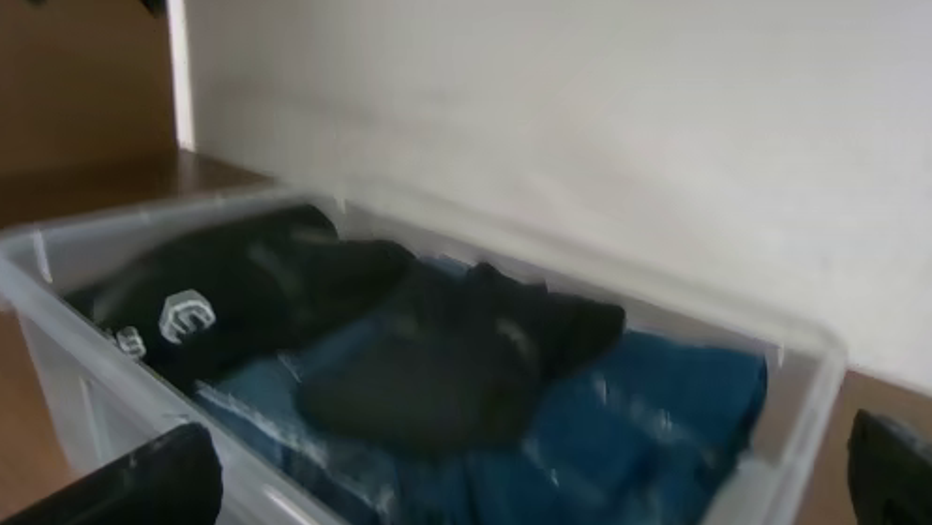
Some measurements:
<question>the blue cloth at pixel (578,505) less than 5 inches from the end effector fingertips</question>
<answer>no</answer>
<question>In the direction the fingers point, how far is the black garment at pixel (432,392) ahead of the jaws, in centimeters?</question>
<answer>15.0 centimeters</answer>
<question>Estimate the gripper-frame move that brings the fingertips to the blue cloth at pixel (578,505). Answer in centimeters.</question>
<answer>right: 2.9 centimeters, down: 14.0 centimeters, forward: 11.5 centimeters</answer>
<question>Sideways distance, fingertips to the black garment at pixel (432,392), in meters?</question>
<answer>left: 0.036 meters</answer>
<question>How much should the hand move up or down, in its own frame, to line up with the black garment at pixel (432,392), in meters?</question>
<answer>down: 0.109 meters</answer>
